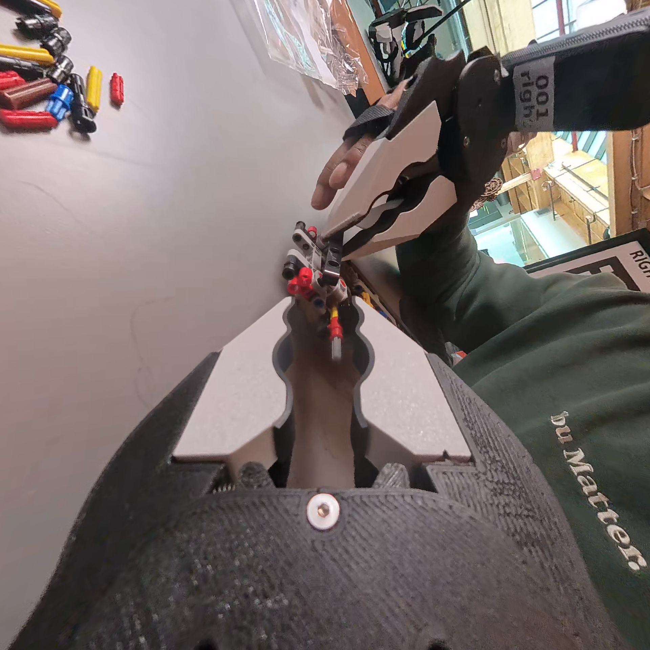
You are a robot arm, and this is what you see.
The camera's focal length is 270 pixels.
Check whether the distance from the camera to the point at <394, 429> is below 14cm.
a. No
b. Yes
b
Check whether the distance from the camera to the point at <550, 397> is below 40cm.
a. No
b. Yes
b
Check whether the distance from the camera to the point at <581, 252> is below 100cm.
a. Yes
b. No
a
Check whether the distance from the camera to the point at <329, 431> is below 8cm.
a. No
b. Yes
a
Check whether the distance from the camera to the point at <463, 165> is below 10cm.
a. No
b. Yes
a
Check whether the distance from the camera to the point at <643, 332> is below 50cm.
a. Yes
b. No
a
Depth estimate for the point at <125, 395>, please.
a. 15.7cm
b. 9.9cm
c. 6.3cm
b
